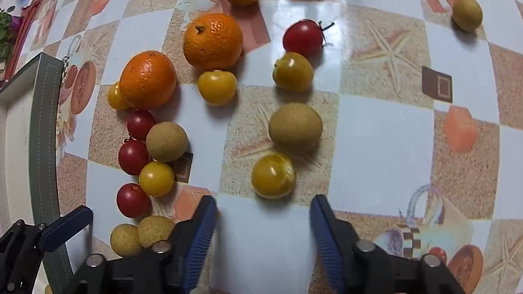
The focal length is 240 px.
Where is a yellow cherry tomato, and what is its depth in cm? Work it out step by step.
Position in the image: (273, 174)
Endpoints: (273, 152), (273, 199)
Size in pixels = 199 - 152 = 47 px
Real size ~ 2.4 cm
Depth = focal length * real size / size in pixels = 240 * 2.4 / 47 = 12.3 cm
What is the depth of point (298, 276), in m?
0.122
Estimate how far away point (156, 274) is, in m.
0.062
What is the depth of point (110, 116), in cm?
16.0
